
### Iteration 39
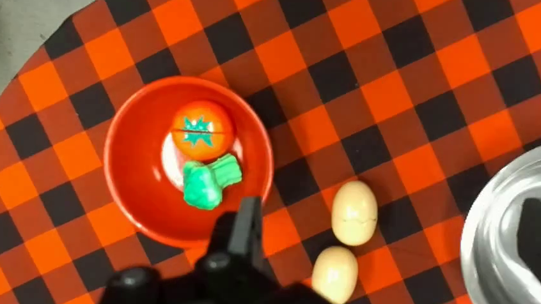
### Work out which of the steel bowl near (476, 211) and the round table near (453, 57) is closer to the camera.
steel bowl


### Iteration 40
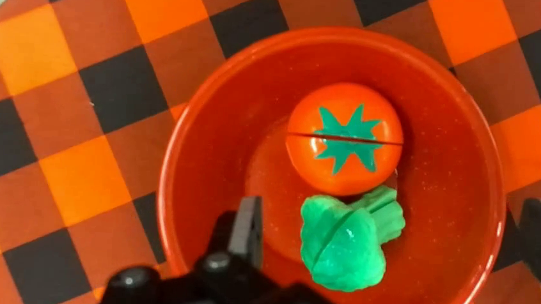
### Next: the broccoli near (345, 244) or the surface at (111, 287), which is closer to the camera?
surface at (111, 287)


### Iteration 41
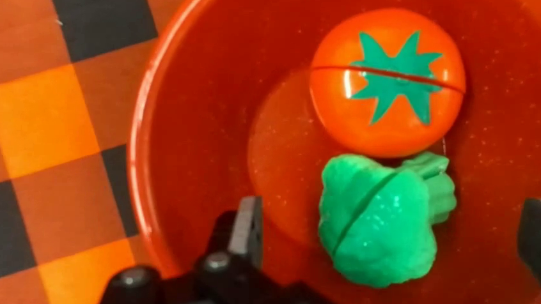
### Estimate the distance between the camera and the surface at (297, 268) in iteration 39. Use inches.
19.3


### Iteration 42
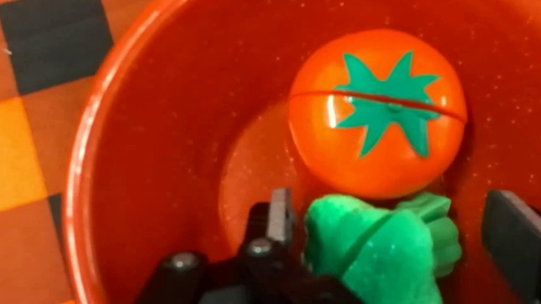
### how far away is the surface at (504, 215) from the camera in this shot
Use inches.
5.8

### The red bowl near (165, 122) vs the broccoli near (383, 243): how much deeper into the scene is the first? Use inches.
1.2

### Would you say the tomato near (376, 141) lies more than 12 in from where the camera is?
no


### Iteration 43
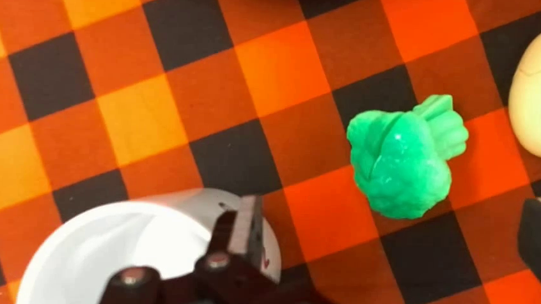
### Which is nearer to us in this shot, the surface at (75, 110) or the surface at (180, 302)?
surface at (180, 302)

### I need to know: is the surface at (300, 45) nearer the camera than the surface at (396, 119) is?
no

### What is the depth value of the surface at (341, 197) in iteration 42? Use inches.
5.7

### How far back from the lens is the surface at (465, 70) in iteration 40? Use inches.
10.4

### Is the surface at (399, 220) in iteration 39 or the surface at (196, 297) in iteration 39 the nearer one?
surface at (196, 297) in iteration 39

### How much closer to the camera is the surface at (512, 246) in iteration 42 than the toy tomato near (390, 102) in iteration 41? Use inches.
0.9

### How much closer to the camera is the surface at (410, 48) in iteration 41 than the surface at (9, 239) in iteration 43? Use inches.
4.1

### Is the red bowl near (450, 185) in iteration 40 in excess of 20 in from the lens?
no

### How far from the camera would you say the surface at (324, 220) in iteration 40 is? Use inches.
8.8

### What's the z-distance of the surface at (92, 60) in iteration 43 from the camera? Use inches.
10.4

